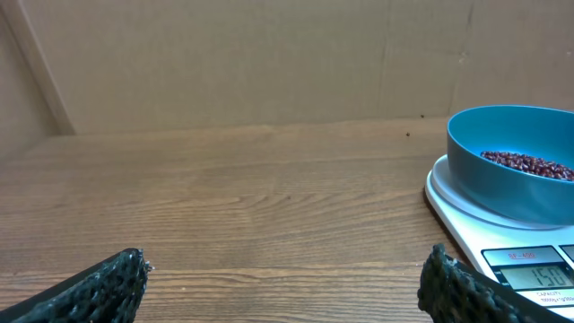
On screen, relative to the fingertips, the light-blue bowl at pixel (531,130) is higher.
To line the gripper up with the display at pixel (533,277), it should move 21.3 centimetres to the right and 12.7 centimetres down.
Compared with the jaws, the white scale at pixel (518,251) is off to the right.
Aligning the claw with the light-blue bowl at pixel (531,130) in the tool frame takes 29.7 centimetres to the right and 4.8 centimetres down.
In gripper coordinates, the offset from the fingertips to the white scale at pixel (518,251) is 21.6 centimetres to the right, 12.1 centimetres down and 13.5 centimetres forward.
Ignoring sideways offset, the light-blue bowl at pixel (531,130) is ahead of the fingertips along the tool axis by 26.3 centimetres.
